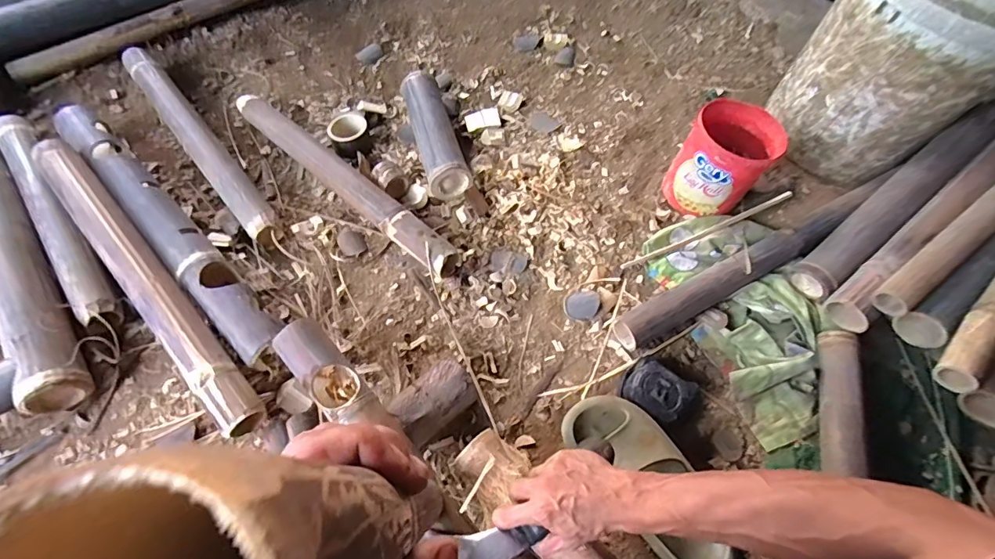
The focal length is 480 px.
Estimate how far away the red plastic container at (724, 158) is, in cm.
81.4
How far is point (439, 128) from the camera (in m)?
0.864
